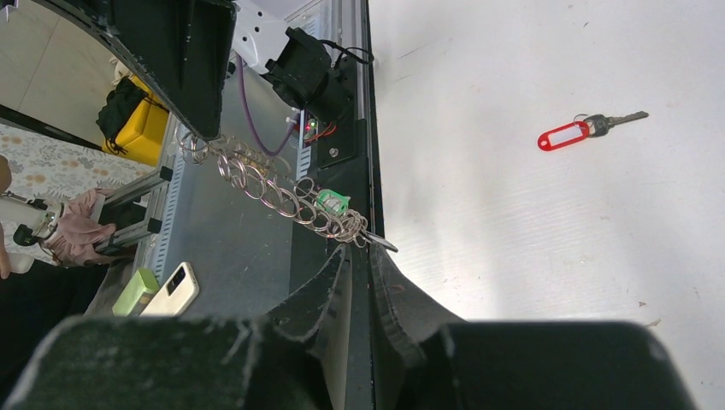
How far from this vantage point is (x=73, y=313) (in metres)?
0.873

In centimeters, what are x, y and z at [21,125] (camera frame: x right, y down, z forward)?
(-186.5, -45.0, 199.8)

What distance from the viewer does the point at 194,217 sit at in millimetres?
708

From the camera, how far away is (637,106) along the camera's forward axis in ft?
1.149

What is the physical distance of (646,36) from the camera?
1.207 feet

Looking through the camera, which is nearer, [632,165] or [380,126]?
[632,165]

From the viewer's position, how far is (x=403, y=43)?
0.558m

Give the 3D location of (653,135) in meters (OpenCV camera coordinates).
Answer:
(0.266, -0.067, 0.335)

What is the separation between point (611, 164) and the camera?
0.345 m

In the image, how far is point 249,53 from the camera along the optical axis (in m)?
0.451

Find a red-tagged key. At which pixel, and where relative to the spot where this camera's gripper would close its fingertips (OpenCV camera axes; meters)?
(563, 136), offset (0.208, -0.092, 0.229)

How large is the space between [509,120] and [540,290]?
19.3 cm

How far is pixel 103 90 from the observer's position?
234.6cm

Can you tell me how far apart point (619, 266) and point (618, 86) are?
183 mm

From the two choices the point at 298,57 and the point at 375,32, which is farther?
the point at 375,32

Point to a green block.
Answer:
(138,289)

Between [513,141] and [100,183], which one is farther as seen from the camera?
[100,183]

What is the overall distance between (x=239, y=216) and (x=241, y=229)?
0.026 m

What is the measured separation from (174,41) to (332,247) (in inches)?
13.12
